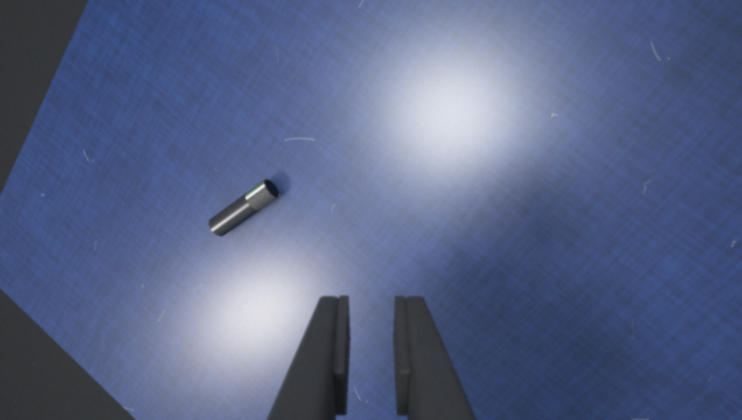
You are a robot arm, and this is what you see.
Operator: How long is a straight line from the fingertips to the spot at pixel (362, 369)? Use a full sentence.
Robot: Right now, the spot at pixel (362, 369) is 19 centimeters from the gripper tips.
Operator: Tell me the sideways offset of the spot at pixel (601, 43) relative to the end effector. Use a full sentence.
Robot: For the fingers to line up with the spot at pixel (601, 43), the hand should shift 12 centimeters right.
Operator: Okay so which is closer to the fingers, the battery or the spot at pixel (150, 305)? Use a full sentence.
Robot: Measured against the battery and the spot at pixel (150, 305), the gripper tips sit closer to the battery.
